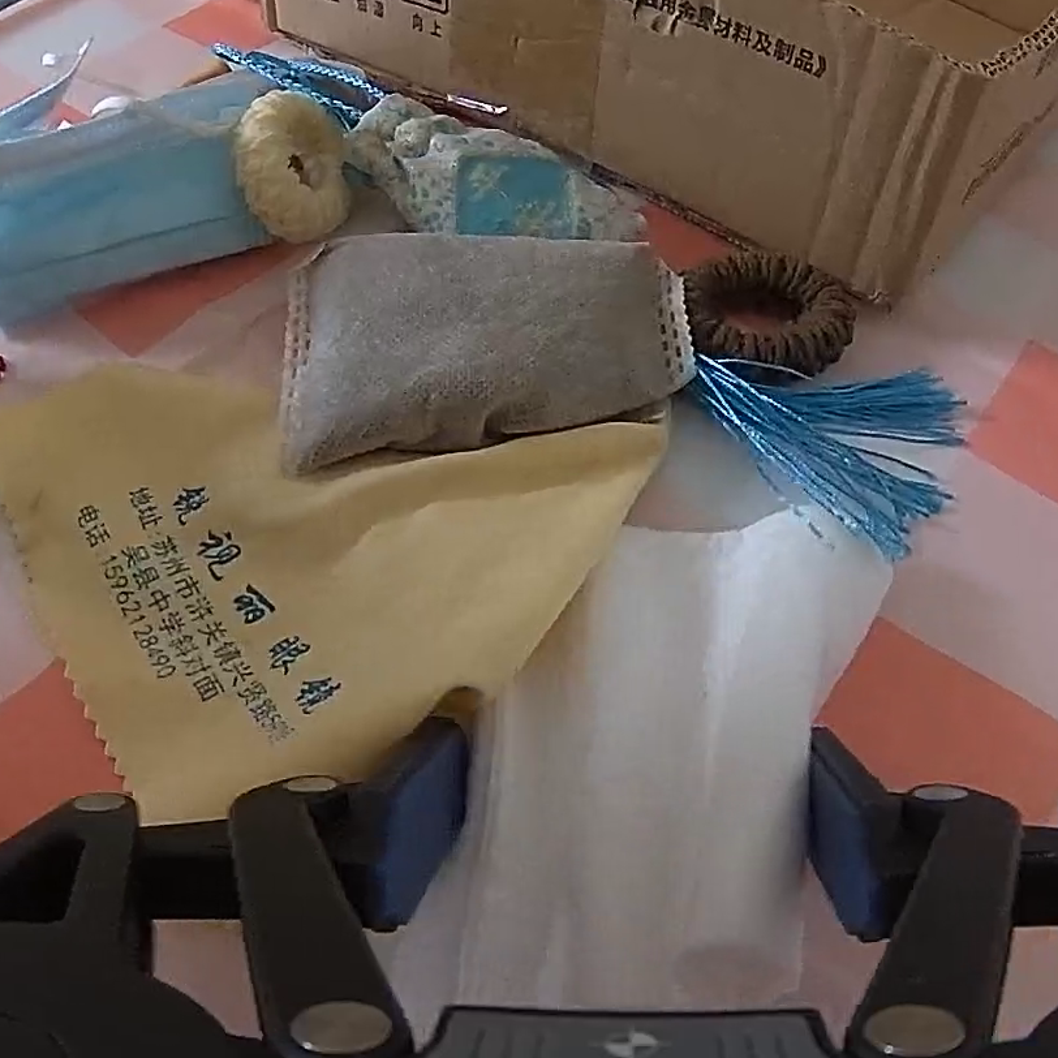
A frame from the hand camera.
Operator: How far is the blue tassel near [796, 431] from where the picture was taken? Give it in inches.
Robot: Roughly 8.4 in from the viewpoint.
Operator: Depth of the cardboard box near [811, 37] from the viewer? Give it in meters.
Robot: The cardboard box near [811, 37] sits about 0.198 m away.
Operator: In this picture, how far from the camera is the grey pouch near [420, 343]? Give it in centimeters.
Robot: I'd say 19.6 cm.
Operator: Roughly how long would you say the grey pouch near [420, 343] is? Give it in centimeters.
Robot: About 8.9 cm.
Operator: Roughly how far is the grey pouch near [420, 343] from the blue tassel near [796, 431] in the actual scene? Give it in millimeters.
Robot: Estimated: 84 mm.
